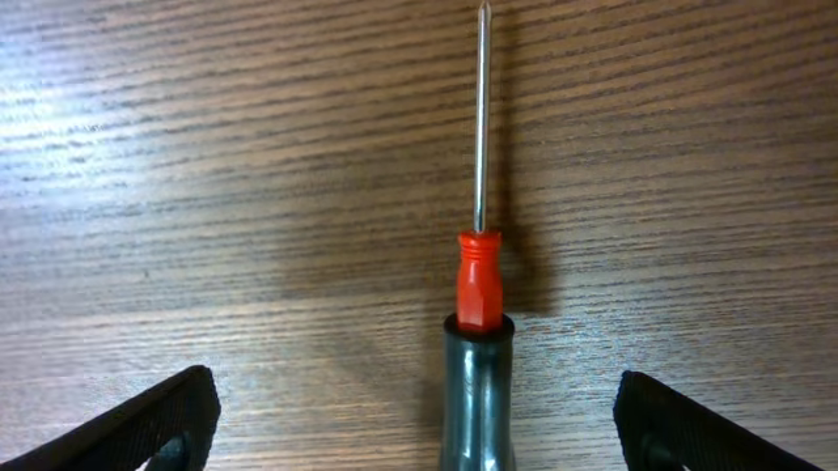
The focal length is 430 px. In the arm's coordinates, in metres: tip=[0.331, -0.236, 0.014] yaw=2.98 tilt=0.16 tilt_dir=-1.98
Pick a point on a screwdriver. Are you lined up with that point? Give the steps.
Screwdriver: at (479, 281)
Where the gripper would land: (411, 333)
Offset right in the image ≈ 0.016 m
Offset up in the image ≈ 0.022 m
Image right, in the arm's axes = (cos(yaw), sin(yaw)) = (cos(2.98), sin(2.98)) = (-0.987, 0.161)
Image up, in the arm's axes = (-sin(yaw), cos(yaw)) = (-0.161, -0.987)
Move = offset right × image right + offset up × image up = 0.016 × (-0.987, 0.161) + 0.022 × (-0.161, -0.987) = (-0.019, -0.019) m
New position = tip + move = (0.331, -0.236) + (-0.019, -0.019) = (0.312, -0.255) m
Length of the move = √((-0.019)² + (-0.019)²) = 0.027 m
Lined up (within 0.02 m)? 0.027 ≥ 0.02, so no
